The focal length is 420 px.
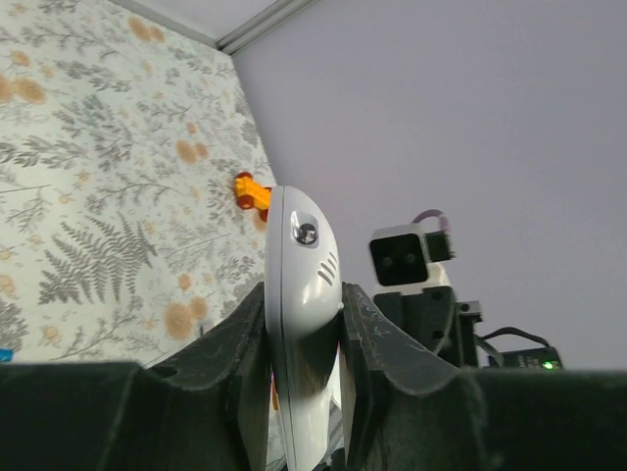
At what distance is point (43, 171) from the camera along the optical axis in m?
0.43

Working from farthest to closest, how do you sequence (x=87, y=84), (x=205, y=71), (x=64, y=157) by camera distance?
(x=205, y=71), (x=87, y=84), (x=64, y=157)

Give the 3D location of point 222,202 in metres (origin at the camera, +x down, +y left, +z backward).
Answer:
(-0.053, 0.146, -0.682)

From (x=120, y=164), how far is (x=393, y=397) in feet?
1.77

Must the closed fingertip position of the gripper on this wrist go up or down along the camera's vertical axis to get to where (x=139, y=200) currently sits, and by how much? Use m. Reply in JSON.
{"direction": "up", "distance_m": 0.064}

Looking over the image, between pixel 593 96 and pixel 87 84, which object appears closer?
pixel 87 84

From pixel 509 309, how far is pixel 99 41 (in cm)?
76.0

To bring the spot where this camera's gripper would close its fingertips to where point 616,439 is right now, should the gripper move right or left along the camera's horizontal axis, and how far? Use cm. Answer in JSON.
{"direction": "right", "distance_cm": 2.3}

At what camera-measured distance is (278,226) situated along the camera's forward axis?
0.366ft

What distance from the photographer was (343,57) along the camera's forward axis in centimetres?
80.6

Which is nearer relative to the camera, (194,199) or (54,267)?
(54,267)

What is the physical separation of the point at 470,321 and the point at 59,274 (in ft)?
1.24

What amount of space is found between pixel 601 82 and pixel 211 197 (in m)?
0.63

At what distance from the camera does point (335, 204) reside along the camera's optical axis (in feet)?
2.77

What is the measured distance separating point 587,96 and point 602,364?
1.420 feet

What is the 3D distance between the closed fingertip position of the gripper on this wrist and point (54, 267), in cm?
36.2

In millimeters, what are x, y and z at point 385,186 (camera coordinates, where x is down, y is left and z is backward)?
(-92, -136, -799)

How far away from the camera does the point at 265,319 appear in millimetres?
110

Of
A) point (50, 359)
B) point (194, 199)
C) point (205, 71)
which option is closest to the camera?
point (50, 359)

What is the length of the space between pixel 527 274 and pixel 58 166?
70.5cm

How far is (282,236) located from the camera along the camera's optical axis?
0.11 metres

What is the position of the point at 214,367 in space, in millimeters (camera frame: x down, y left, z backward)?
(24, 18, -77)

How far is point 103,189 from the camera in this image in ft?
1.61

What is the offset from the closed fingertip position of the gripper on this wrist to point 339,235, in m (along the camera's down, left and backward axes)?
(-0.021, -0.053, -0.699)

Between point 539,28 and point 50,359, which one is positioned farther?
point 539,28

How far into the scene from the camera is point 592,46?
0.64 m

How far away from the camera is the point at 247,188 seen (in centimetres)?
71.2
